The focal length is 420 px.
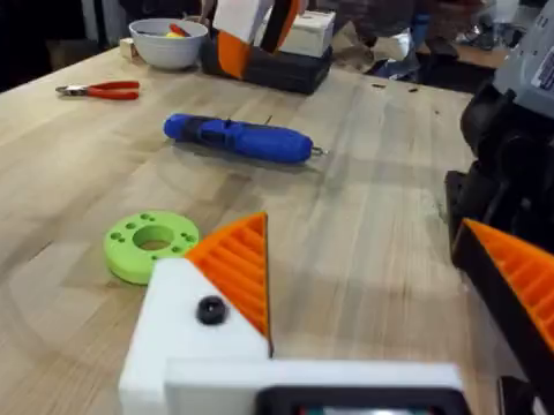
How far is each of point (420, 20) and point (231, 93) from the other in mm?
1188

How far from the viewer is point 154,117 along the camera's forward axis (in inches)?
25.84

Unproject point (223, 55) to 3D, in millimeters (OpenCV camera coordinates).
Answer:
(-46, -129, 358)

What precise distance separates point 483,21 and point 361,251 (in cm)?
166.6

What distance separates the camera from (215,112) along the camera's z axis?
2.267 ft

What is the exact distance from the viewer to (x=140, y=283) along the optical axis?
0.365 metres

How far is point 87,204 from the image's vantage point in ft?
1.497

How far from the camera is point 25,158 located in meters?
0.521

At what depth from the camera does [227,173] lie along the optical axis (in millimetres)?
538

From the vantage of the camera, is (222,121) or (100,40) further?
(100,40)

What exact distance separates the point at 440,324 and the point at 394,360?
64 mm

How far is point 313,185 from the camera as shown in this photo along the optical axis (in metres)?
0.538

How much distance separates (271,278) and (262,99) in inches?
17.67

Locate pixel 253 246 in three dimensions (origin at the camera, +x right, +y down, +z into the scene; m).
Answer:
(-0.010, 0.016, 0.171)

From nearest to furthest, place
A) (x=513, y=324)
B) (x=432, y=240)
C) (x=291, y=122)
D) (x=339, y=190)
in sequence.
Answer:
(x=513, y=324)
(x=432, y=240)
(x=339, y=190)
(x=291, y=122)

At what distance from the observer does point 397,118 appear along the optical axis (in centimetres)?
74.7

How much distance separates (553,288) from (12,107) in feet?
2.358

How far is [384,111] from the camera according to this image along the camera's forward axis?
0.767 m

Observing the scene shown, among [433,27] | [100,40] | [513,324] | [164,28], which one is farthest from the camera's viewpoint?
[100,40]

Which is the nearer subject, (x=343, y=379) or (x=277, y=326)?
(x=343, y=379)

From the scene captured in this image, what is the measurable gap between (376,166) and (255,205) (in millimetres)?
205

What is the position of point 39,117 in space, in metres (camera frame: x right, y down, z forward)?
(-0.354, -0.135, 0.618)

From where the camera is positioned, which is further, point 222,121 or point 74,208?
point 222,121
